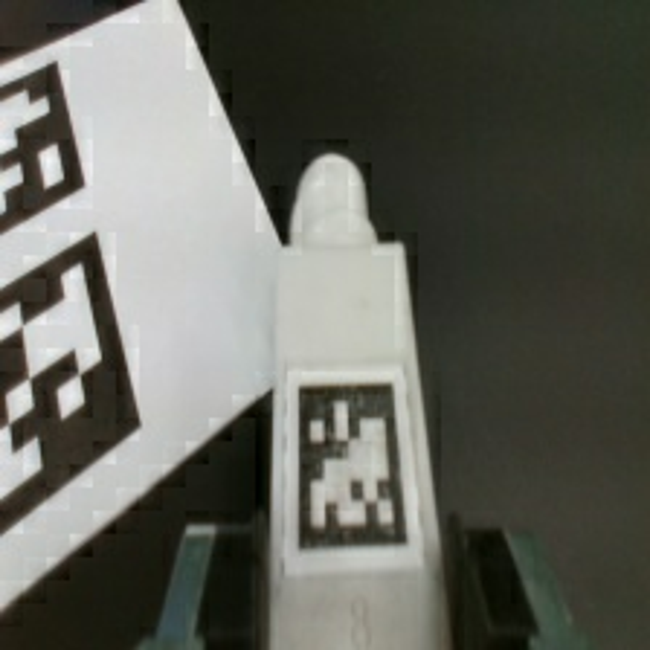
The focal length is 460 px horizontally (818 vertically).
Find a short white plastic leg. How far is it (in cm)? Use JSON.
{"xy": [343, 291], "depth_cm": 8.9}
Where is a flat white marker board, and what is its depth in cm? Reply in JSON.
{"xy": [181, 181], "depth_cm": 15.8}
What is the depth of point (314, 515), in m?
0.073
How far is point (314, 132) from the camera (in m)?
0.171
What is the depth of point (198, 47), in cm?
18.8
